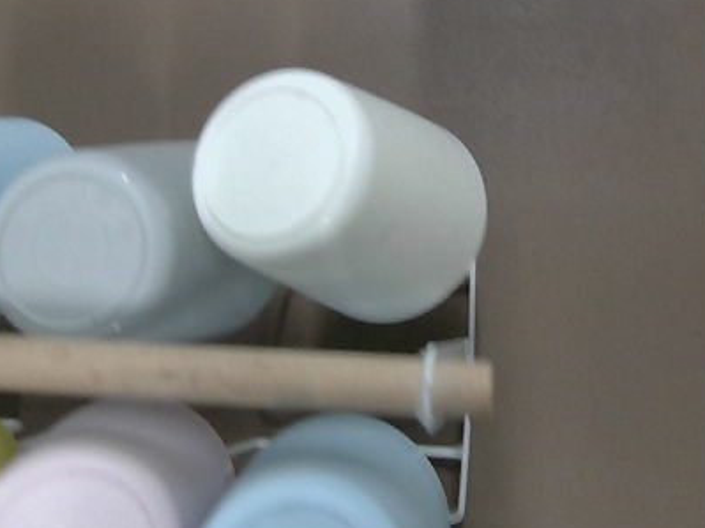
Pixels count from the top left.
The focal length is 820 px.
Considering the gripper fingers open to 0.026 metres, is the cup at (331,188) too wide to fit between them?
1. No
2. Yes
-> 2
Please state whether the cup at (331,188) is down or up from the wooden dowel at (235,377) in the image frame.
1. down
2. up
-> 2
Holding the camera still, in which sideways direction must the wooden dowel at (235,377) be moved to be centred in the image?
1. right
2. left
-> 1
